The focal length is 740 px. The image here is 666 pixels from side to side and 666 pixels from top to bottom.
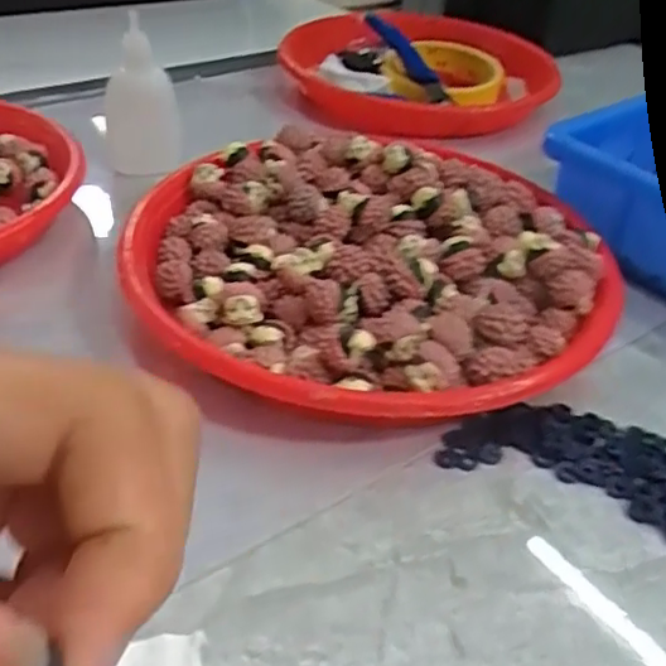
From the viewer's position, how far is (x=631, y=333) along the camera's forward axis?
1.196ft

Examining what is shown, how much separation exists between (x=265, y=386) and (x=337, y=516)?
0.179 ft

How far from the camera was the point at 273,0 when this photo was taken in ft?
2.931

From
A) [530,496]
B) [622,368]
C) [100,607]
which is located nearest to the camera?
[100,607]

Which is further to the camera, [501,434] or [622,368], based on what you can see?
[622,368]

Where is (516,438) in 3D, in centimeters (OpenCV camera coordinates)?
(7.4, 4.3, 29.9)

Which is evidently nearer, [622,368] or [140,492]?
[140,492]

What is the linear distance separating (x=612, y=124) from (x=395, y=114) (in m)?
0.150

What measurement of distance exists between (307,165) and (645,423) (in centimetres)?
22.2

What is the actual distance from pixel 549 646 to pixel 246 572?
0.328 ft

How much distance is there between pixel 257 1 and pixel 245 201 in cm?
59.2

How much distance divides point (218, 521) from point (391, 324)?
0.103 m

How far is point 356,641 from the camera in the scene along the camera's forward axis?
22.9 cm

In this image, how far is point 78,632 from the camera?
9.7 cm

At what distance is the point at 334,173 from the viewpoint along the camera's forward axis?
408mm

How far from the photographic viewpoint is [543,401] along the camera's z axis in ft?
1.044

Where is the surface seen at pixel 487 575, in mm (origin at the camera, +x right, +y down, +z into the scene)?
(53, 83, 252)

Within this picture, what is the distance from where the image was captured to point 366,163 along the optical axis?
41.2cm

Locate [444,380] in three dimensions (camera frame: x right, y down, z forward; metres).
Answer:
(0.043, 0.018, 0.285)

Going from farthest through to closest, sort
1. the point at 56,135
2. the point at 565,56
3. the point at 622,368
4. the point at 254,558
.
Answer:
the point at 565,56
the point at 56,135
the point at 622,368
the point at 254,558

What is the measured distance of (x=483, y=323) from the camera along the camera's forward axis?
12.05 inches

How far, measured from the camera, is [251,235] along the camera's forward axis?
14.43 inches
